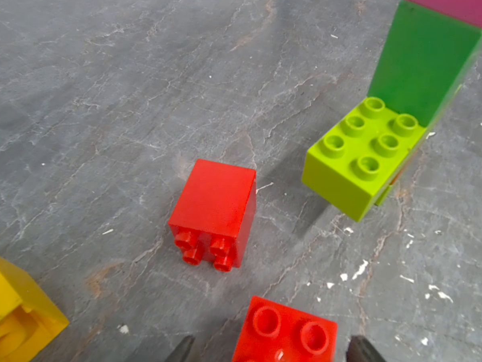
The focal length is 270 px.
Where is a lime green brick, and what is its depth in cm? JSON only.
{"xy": [358, 156], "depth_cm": 11.1}
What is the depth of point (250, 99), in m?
0.22
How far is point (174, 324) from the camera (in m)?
0.13
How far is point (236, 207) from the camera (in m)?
0.12
